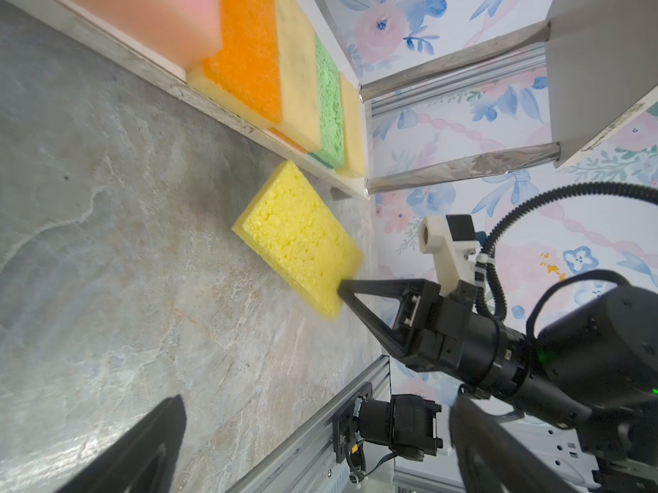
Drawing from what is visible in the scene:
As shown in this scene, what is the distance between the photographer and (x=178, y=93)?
164 mm

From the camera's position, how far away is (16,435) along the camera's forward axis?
0.13 meters

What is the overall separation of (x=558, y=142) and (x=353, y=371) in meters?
0.48

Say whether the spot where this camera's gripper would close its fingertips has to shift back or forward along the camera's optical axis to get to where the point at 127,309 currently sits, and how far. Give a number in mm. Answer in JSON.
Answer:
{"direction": "forward", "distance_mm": 83}

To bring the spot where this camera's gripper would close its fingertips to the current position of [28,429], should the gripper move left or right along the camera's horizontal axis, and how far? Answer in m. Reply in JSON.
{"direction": "left", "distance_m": 0.147}

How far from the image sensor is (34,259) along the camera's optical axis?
0.453 ft

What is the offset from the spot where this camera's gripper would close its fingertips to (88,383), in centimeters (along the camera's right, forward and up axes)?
(-13.7, 6.0, -2.4)

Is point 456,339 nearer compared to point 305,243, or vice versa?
point 456,339

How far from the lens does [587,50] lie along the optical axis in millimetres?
302

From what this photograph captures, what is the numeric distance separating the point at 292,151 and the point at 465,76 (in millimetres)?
770

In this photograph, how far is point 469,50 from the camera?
1.423ft

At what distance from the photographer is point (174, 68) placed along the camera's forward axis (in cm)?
14.9

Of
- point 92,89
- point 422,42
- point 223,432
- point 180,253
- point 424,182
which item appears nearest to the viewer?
point 92,89

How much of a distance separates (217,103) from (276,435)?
12.66 inches

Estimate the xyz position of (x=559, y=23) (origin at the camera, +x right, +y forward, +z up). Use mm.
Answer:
(291, 367, 265)

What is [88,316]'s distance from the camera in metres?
0.16

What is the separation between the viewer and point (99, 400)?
0.521 feet

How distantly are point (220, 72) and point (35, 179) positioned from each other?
113 millimetres

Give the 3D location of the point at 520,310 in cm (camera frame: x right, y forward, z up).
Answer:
(46.7, 69.6, -14.8)

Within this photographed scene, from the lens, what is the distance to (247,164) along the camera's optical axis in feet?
0.98

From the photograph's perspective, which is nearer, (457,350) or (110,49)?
(110,49)

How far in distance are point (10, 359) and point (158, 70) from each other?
0.509 feet

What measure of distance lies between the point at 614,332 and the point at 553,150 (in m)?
0.31

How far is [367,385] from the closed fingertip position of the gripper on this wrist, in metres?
0.56

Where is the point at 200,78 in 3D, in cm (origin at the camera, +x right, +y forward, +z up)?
(-7.2, 15.4, 8.8)

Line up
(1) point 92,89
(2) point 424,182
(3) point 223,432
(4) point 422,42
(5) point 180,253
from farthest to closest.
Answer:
(4) point 422,42 → (2) point 424,182 → (3) point 223,432 → (5) point 180,253 → (1) point 92,89

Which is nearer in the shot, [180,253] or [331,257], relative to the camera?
[180,253]
